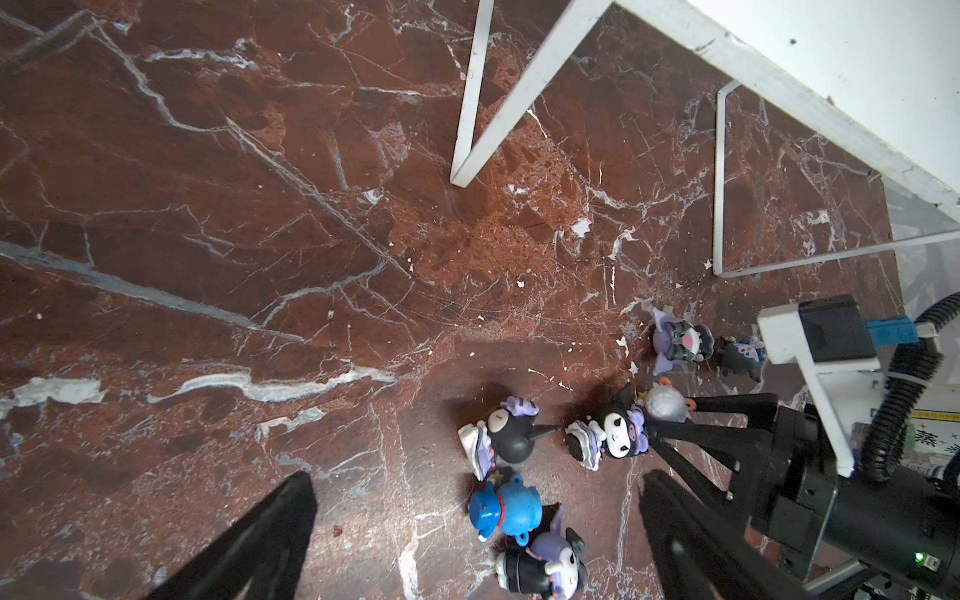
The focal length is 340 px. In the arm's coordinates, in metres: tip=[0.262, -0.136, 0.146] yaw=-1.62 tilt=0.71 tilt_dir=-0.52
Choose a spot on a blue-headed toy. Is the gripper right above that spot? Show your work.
Blue-headed toy: at (508, 509)
Going straight down, the gripper lands at: (398, 414)
Error right in the picture ≈ 0.067 m
Error up in the picture ≈ -0.057 m
Picture right, in the arm's axes = (cos(yaw), sin(yaw)) = (cos(-1.62), sin(-1.62)) = (-0.049, -0.999)
Picture up, in the arm's axes = (-sin(yaw), cos(yaw)) = (0.999, -0.049)
Move = error right × picture right + error up × picture up = 0.067 × (-0.049, -0.999) + (-0.057) × (0.999, -0.049) = (-0.060, -0.064) m
Target = tip + move = (0.262, -0.136) + (-0.060, -0.064) = (0.202, -0.200) m
Distance to move = √((-0.060)² + (-0.064)²) = 0.088 m
Lined up (within 0.02 m)? 0.088 ≥ 0.02, so no
